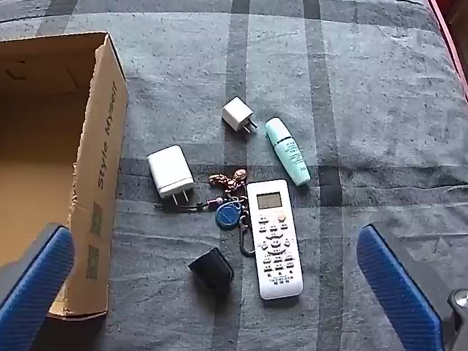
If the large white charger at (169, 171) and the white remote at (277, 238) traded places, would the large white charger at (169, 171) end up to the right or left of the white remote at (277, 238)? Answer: right
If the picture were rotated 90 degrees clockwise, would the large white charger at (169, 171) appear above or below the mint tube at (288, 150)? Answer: above
